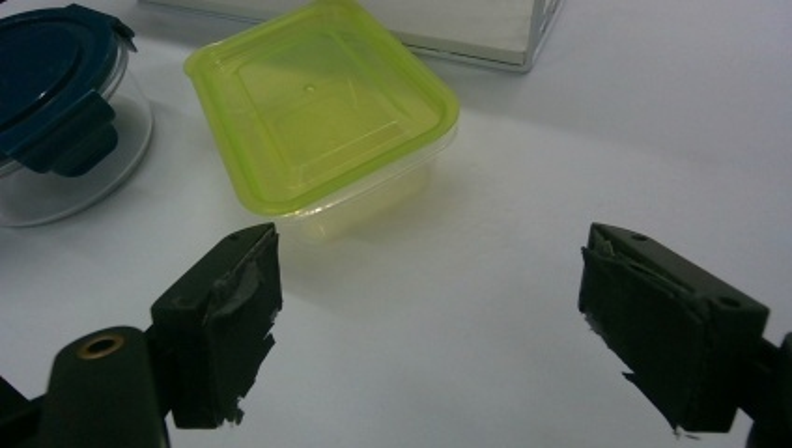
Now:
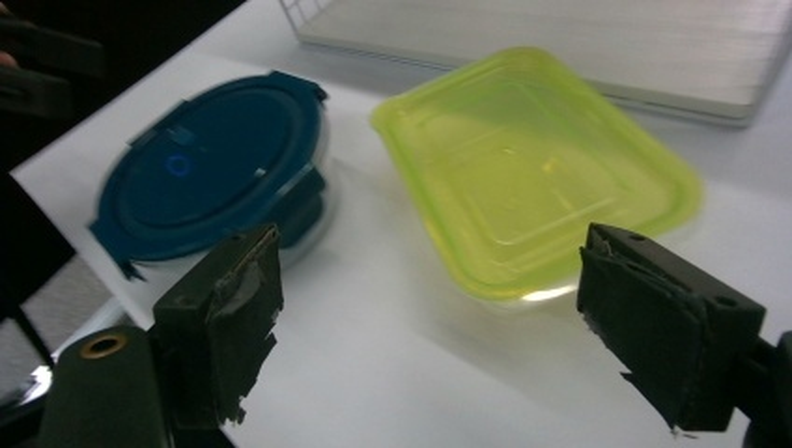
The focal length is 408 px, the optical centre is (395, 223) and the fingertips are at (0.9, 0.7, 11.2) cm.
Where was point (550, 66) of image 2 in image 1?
[357, 15]
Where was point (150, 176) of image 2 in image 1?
out of view
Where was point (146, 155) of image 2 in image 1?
out of view
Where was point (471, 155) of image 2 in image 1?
[277, 95]
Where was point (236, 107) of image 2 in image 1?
[23, 38]
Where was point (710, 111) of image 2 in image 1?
[499, 58]
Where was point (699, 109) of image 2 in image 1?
[491, 57]
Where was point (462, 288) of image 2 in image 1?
[250, 209]
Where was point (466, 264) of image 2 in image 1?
[257, 187]
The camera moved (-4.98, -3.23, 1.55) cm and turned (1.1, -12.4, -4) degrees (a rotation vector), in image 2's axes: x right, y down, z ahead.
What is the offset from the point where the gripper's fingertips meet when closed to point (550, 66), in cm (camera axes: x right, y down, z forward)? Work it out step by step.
Match in image 1: (357, 15)
Lens distortion: small
Without the rotation = (357, 15) rotated by (-1.1, 12.4, 4) degrees = (460, 24)
Parallax in x = 460 - 550 = -90 px
Pixels from centre = 460 - 395 = 65 px
Depth = (focal length × move right - pixels from centre × move ahead) / parallax = (408 × (-4.98) - 65 × 1.55) / (-90) = (-2031.84 - 100.75) / (-90) = -2132.59 / (-90) = 23.7 cm
Right of the camera = (x - centre x) × depth / focal length = (550 - 395) × 23.7 / 408 = 9.0 cm
Down from the camera = (y - centre y) × depth / focal length = (66 - 223) × 23.7 / 408 = -9.1 cm
Offset = (right, down, depth) - fingertips = (9.0, -9.1, 23.7) - (0.9, 0.7, 11.2) = (8.1, -9.8, 12.5) cm
Would the fingertips close on that exact spot? no
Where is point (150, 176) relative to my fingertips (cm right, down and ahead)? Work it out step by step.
Match in image 1: out of view, so can't triangulate
Depth by eye ≈ 24.4 cm
Right of the camera ≈ -14.8 cm
Down from the camera ≈ -2.9 cm
Offset = (right, down, depth) - fingertips = (-14.8, -2.9, 24.4) - (0.9, 0.7, 11.2) = (-15.7, -3.6, 13.2) cm
Would the fingertips close on that exact spot? no
